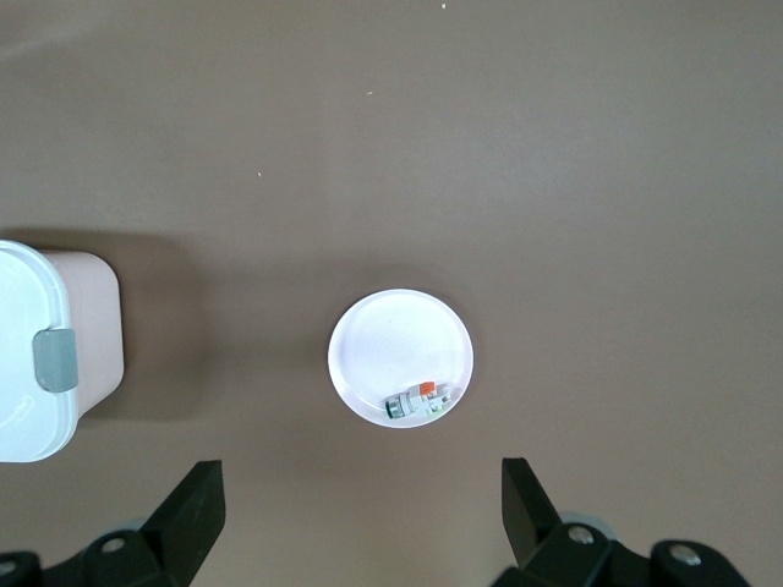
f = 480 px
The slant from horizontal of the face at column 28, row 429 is 1°.
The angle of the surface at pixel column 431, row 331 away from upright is 88°.
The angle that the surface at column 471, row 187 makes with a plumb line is 90°.
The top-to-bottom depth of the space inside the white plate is 1.4 centimeters.
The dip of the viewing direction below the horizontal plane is 80°.
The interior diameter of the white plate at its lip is 17.0 centimeters.
